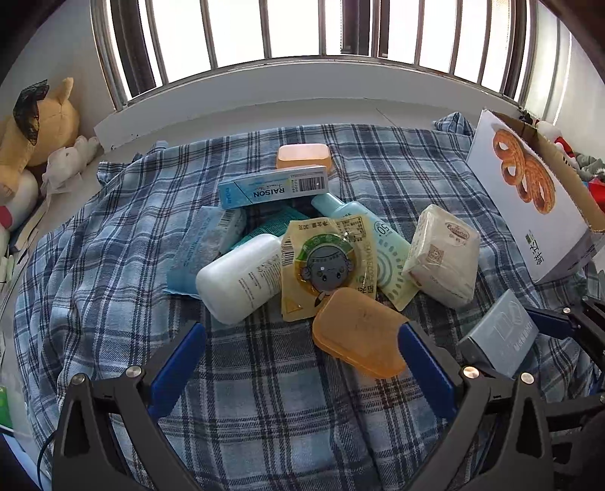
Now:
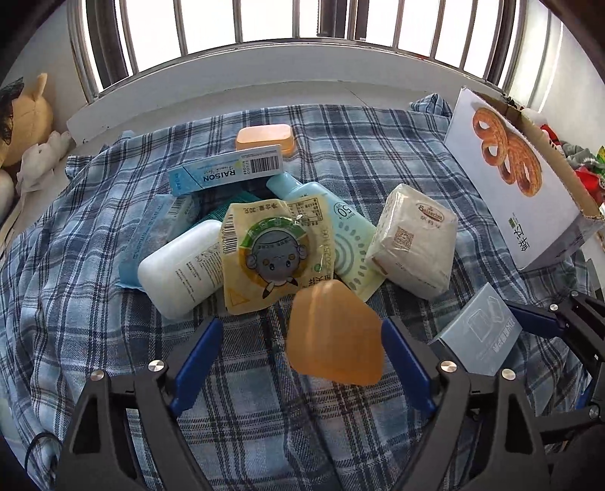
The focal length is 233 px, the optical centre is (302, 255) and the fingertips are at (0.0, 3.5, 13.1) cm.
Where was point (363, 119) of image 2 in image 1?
[392, 139]
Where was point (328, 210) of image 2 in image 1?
[370, 228]
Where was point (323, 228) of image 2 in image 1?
[366, 244]
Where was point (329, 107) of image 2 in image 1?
[360, 126]
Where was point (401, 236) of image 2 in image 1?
[433, 252]
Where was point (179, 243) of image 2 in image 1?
[239, 254]
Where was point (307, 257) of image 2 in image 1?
[354, 269]
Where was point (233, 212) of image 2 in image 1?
[290, 228]
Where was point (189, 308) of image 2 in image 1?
[247, 314]
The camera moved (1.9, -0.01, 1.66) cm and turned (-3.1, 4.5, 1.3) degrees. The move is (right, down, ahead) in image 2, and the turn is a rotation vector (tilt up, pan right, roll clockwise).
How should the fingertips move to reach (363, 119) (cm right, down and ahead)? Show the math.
Same point in image 1: (392, 139)
Lens distortion: too large to triangulate
Depth by eye ~ 25.6 cm
Right of the camera ~ 7.9 cm
Down from the camera ~ -17.5 cm
Offset = (right, down, depth) - fingertips = (7.9, -17.5, 25.6) - (0.0, 3.5, 13.1) = (7.9, -21.0, 12.5) cm
Between the fingers? no
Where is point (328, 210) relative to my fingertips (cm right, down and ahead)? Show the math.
Same point in image 1: (370, 228)
Lens distortion: too large to triangulate
Depth by eye ~ 14.1 cm
Right of the camera = (x - centre x) * depth / focal length = (328 - 302) * 14.1 / 233 = 1.6 cm
Down from the camera = (y - centre y) * depth / focal length = (210 - 255) * 14.1 / 233 = -2.7 cm
Offset = (right, down, depth) - fingertips = (1.6, -2.7, 14.1) - (0.0, 3.5, 13.1) = (1.6, -6.2, 1.0) cm
Between the fingers? no
